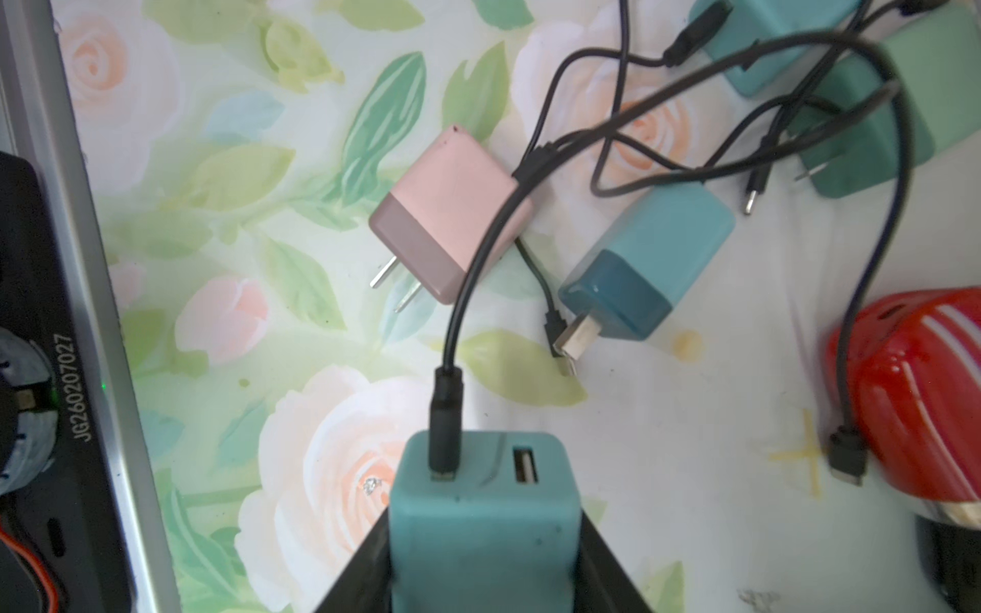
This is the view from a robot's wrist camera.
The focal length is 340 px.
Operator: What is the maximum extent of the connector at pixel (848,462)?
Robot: 22 millimeters.
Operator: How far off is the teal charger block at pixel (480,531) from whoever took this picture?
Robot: Close to 69 millimeters.
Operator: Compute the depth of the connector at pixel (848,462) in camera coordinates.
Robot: The connector at pixel (848,462) sits about 126 millimeters away.
